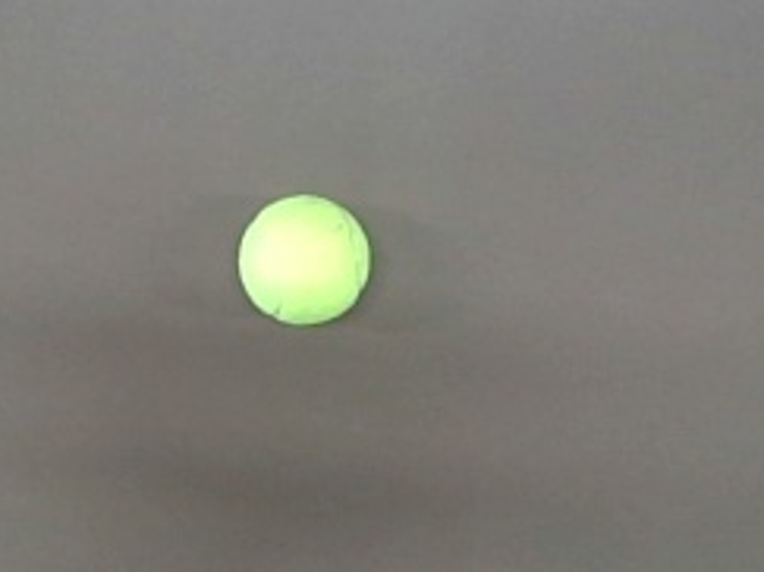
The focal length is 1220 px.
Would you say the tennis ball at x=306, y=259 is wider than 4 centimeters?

yes

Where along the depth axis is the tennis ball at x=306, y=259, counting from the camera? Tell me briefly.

Roughly 60.3 centimeters from the viewpoint.

